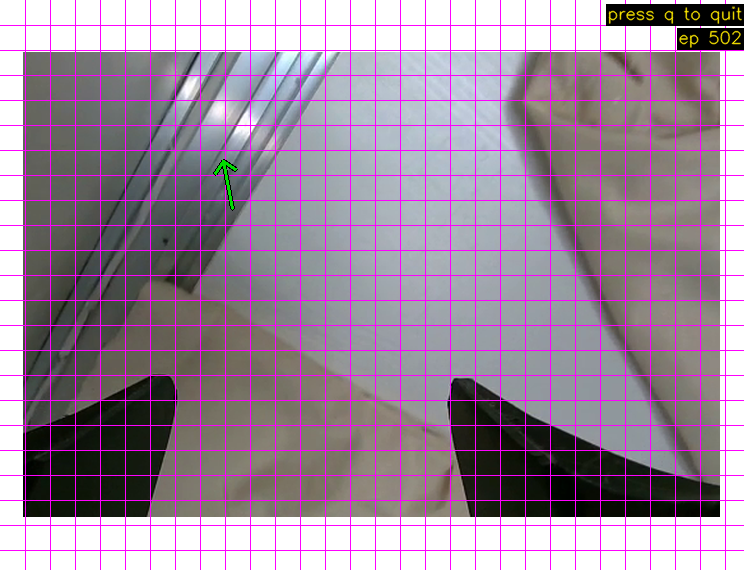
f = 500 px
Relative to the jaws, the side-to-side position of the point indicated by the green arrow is 5 centimetres left.
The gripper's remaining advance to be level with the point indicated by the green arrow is 17 centimetres.
